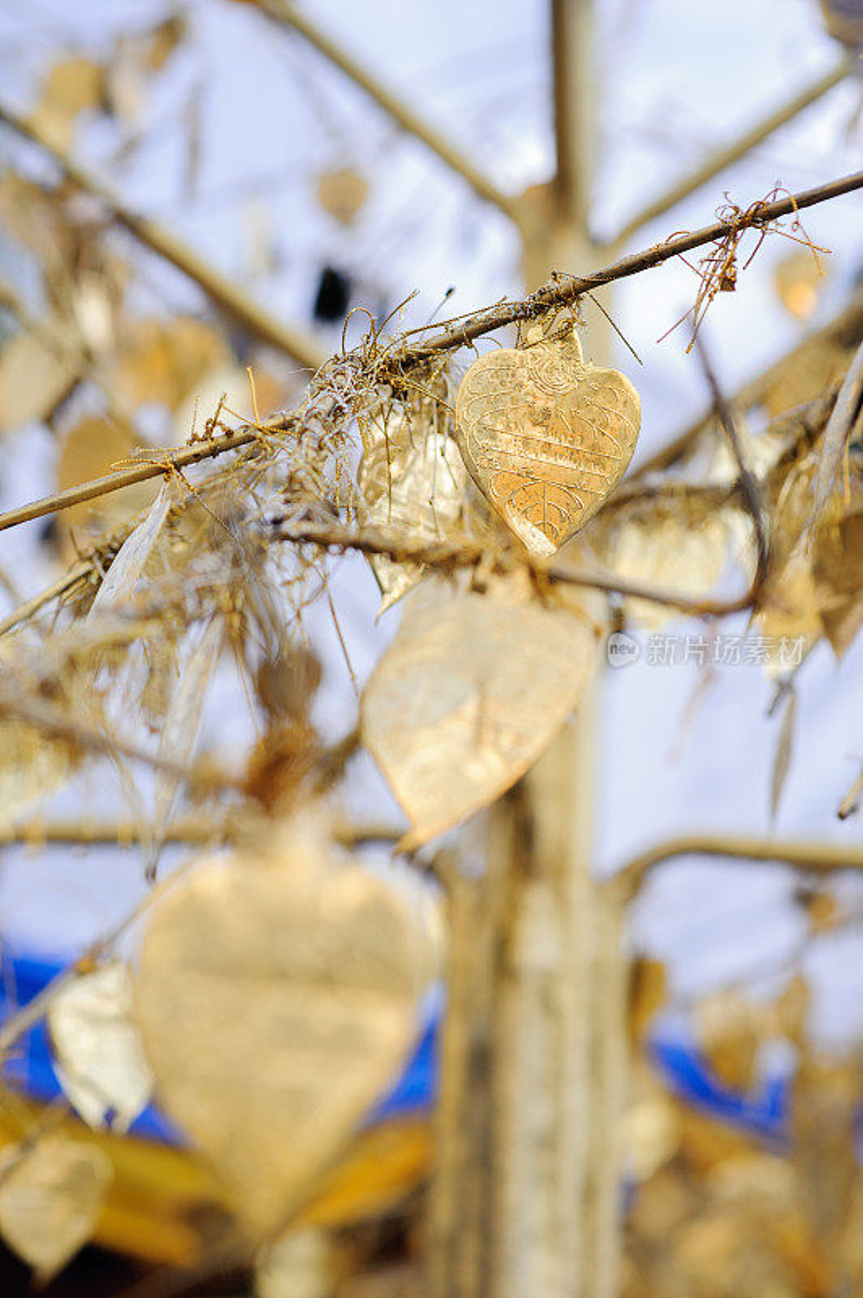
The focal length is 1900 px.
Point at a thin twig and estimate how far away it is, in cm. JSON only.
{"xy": [485, 558], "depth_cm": 52.3}
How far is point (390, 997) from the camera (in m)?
0.706
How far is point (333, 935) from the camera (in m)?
0.709
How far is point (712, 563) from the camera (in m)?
0.757
